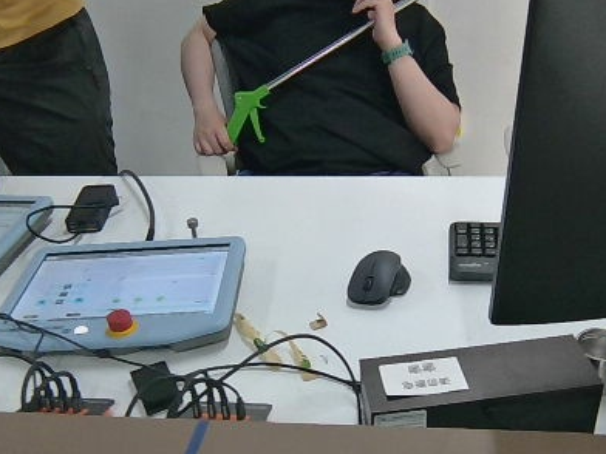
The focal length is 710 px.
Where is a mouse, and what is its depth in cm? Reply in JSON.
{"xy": [381, 275], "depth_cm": 91.2}
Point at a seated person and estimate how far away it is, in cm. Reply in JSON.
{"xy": [337, 64], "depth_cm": 154.7}
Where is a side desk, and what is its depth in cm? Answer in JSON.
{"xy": [320, 226], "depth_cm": 108.0}
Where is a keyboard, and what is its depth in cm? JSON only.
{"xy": [476, 249], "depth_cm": 97.5}
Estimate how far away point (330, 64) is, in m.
1.548
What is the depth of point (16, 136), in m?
1.545
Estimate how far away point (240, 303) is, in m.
0.928
